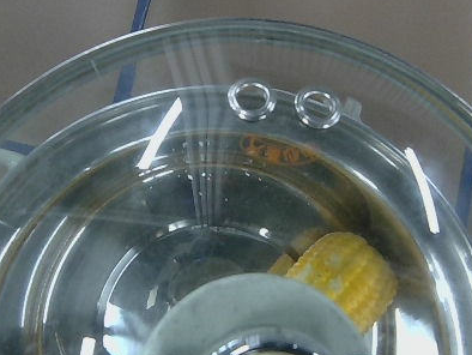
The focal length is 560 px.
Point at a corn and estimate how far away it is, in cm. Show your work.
Location: (346, 270)
Edge pixels: (310, 247), (388, 304)
Size in the image = √((388 - 310)² + (304 - 247)²) = 97 px
Actual size ≈ 3.9 cm
Distance = focal length · actual size / size in the image = 560 · 3.9 / 97 = 22.5 cm
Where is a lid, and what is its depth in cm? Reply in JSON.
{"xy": [436, 210], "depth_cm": 20.9}
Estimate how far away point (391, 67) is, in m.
0.19
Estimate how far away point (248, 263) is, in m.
0.27
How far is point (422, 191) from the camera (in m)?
0.21
